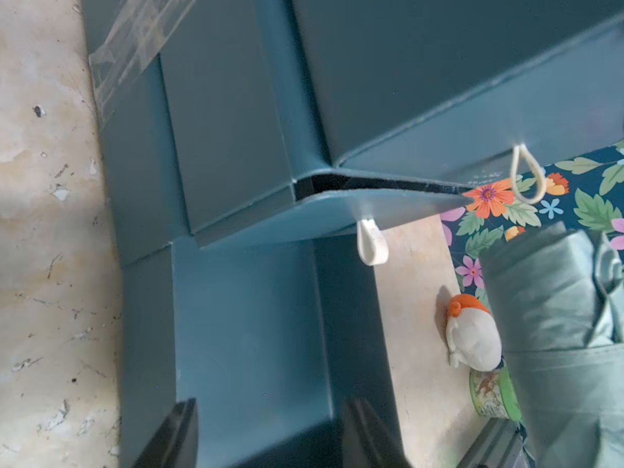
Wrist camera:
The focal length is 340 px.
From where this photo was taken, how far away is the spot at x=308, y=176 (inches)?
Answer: 4.2
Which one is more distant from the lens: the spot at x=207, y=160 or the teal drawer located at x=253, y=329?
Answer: teal drawer located at x=253, y=329
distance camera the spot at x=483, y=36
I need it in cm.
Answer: 7.5
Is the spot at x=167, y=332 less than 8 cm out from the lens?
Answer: no
